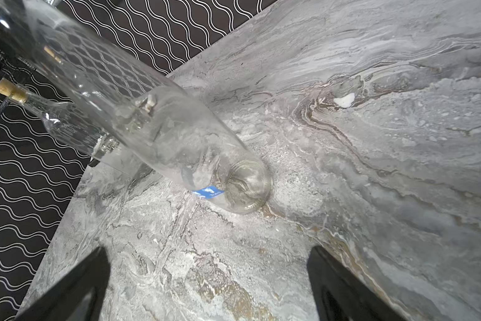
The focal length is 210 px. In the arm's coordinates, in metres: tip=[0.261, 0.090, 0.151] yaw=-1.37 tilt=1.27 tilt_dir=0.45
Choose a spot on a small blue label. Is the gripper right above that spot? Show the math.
Small blue label: at (206, 192)
Spot straight below the gripper: (314, 296)
Gap right in the image: about -0.053 m
Gap up in the image: about 0.073 m
Image right, in the arm's axes = (cos(yaw), sin(yaw)) = (cos(-1.37), sin(-1.37)) = (0.199, -0.980)
Image up, in the arm's axes = (-sin(yaw), cos(yaw)) = (0.980, 0.199)
Move = gap right * image right + gap up * image up = -0.053 * (0.199, -0.980) + 0.073 * (0.980, 0.199) = (0.061, 0.066) m
Target = tip + move = (0.261, 0.090) + (0.061, 0.066) = (0.322, 0.156) m
Length of the move = sqrt(0.061^2 + 0.066^2) = 0.090 m
Lined up (within 0.02 m)? 0.090 >= 0.02, so no
